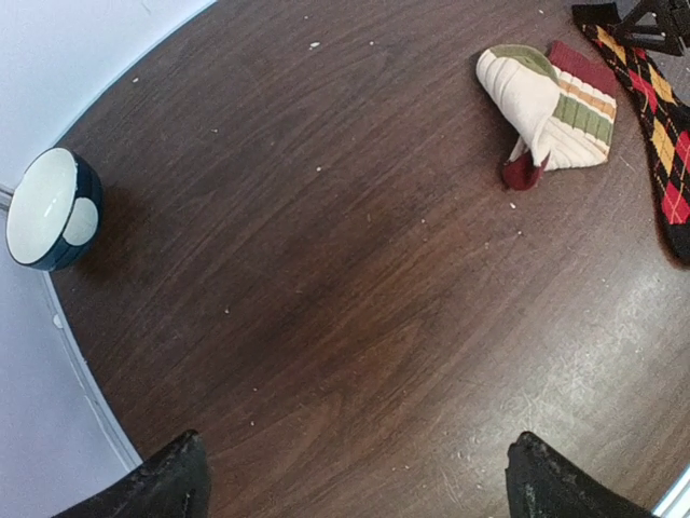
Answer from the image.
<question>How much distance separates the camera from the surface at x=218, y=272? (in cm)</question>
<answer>26.9</answer>
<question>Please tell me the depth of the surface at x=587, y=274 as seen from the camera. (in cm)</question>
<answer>23.9</answer>
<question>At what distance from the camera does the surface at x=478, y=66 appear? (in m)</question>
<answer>0.271</answer>
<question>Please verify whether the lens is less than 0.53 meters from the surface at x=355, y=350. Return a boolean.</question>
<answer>true</answer>
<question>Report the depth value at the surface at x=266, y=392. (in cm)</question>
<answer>24.8</answer>
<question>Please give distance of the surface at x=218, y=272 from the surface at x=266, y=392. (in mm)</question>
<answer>99</answer>
